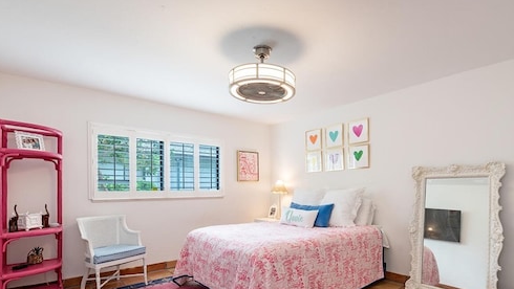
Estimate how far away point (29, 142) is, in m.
2.793
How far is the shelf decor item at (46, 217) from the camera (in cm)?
298.2
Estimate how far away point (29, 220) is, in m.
2.723
